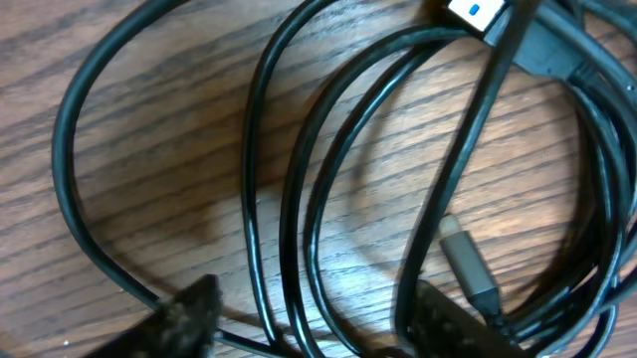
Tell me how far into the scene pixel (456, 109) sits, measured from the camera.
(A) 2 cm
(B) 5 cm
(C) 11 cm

C

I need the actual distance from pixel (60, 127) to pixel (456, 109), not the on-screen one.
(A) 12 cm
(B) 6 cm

A

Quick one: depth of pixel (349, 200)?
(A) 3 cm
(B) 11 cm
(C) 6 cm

B

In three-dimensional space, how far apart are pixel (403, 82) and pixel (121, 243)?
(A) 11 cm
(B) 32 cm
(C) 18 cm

A

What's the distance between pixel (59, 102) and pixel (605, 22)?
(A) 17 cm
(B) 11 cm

A

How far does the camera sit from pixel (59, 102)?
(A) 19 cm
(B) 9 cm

B

